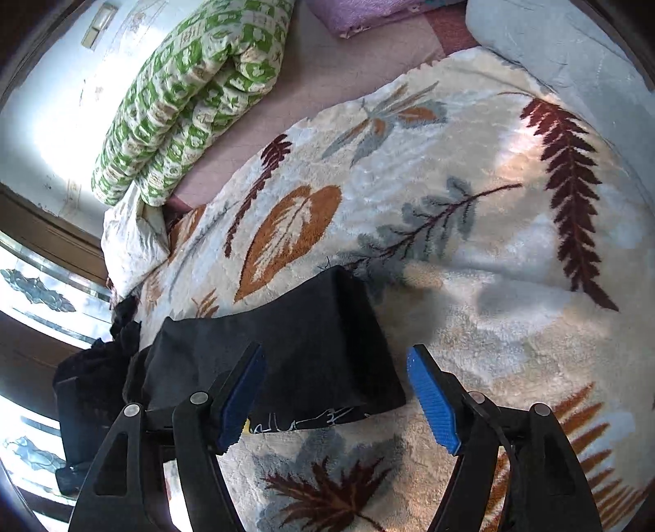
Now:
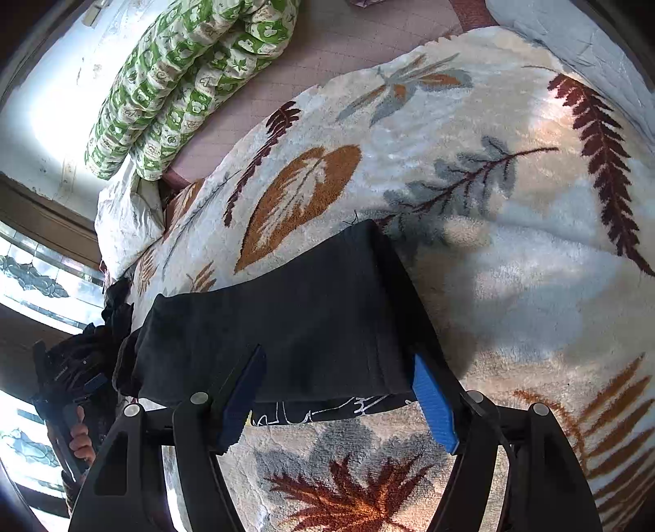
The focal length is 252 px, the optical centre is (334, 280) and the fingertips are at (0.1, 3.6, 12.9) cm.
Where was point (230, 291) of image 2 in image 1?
[231, 319]
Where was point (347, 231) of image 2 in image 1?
[321, 275]
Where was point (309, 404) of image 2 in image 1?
[295, 414]
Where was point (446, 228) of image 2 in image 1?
[404, 273]
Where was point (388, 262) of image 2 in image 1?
[356, 302]
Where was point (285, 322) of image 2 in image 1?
[275, 349]
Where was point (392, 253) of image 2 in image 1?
[361, 293]
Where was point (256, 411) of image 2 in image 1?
[253, 421]
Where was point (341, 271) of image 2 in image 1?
[317, 309]
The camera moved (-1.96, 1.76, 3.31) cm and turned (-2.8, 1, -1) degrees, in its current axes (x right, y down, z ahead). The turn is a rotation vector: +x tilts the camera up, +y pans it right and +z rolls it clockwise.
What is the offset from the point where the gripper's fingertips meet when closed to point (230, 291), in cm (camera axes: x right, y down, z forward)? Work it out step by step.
Same point in image 1: (231, 319)
Lens distortion: too large to triangulate
Estimated depth ≈ 23.1 cm
Right of the camera ≈ -10.1 cm
Down from the camera ≈ 1.1 cm
Offset = (right, down, depth) − fingertips = (-10.1, 1.1, 23.1) − (0.1, 3.6, 12.9) = (-10.2, -2.5, 10.2) cm
Between the fingers? no
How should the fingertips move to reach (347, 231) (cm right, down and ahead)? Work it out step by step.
Same point in image 1: (321, 275)
Lens distortion: small
Corrected for the turn = (321, 275) rotated by (2.8, -1, 1) degrees = (317, 262)
Shift in y = 262 − 231 = 31 px
Pixels from centre = 262 − 280 = -18 px
Depth = (focal length × move down − pixels from centre × move ahead) ÷ shift = (252 × 1.76 − (-18) × 3.31) ÷ 31 = (443.52 − (-59.58)) ÷ 31 = 503.1 ÷ 31 = 16.2 cm
Right of the camera = (x − centre x) × depth ÷ focal length = (347 − 334) × 16.2 ÷ 252 = 0.8 cm
Down from the camera = (y − centre y) × depth ÷ focal length = (231 − 280) × 16.2 ÷ 252 = -3.1 cm
Offset = (right, down, depth) − fingertips = (0.8, -3.1, 16.2) − (0.1, 3.6, 12.9) = (0.7, -6.7, 3.3) cm
Between the fingers? no
